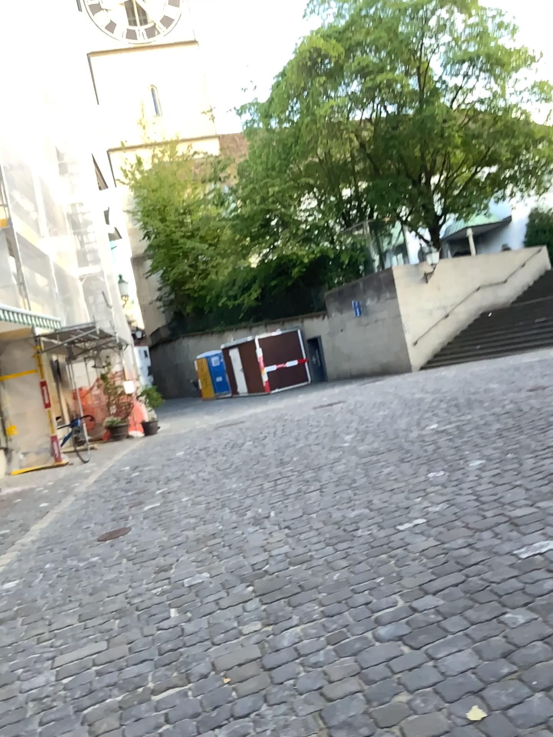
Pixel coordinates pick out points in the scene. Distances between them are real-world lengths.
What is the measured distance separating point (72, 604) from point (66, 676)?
0.99 m

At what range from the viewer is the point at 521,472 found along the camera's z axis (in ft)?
14.0

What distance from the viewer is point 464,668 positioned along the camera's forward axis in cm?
223

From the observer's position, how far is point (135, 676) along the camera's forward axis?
2.81 m

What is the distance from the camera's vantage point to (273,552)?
13.0 ft

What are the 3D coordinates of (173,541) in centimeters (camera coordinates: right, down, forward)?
(-79, 140, 479)

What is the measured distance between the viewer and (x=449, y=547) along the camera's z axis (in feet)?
10.9

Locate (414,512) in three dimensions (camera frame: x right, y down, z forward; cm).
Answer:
(91, 99, 403)

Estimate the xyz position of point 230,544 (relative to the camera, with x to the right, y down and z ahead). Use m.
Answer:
(-0.32, 1.30, 4.38)

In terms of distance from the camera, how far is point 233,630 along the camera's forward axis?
3008 millimetres

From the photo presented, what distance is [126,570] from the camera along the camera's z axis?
4.35 metres

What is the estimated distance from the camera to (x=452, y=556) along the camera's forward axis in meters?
3.21

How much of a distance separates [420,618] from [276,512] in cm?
229

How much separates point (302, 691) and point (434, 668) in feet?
1.66

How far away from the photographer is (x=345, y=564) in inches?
137
